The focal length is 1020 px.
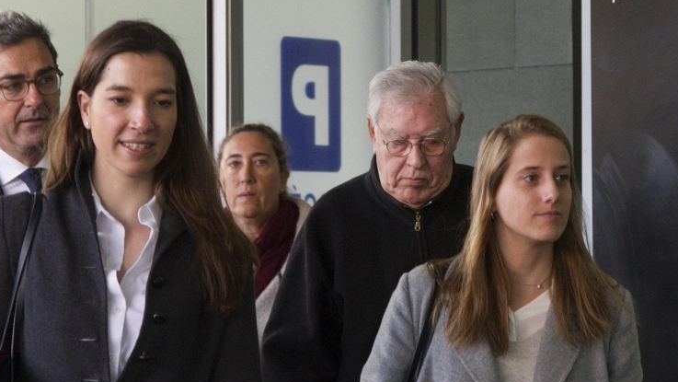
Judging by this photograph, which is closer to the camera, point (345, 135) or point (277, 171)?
point (277, 171)

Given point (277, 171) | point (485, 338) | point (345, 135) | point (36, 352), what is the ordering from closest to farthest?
point (36, 352) < point (485, 338) < point (277, 171) < point (345, 135)

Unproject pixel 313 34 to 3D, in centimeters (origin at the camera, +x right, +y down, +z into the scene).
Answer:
(-17, -105, 681)

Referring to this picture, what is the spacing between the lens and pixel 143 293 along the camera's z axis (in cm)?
237

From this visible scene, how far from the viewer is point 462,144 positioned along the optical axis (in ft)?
20.9

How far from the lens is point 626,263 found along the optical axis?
4.17 metres

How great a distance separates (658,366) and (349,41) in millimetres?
3531

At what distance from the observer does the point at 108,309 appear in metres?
2.32

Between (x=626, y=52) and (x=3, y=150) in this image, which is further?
(x=626, y=52)

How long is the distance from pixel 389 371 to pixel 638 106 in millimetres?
1856

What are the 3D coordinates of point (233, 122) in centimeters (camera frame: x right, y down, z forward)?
(-70, -45, 672)

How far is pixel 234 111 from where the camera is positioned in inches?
264

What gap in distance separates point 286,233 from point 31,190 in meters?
1.75

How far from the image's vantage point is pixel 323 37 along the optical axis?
22.4ft

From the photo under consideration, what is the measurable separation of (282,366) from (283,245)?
1.53 m

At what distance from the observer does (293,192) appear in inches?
268

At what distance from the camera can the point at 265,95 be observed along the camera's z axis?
22.1ft

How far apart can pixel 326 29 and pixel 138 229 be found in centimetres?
454

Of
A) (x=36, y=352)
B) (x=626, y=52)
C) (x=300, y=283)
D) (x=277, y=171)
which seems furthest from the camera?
(x=277, y=171)

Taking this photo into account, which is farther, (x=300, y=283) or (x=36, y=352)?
(x=300, y=283)

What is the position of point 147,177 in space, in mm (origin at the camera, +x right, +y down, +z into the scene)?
(-473, -34, 2512)

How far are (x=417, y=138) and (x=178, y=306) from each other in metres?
1.15

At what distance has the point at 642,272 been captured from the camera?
410cm
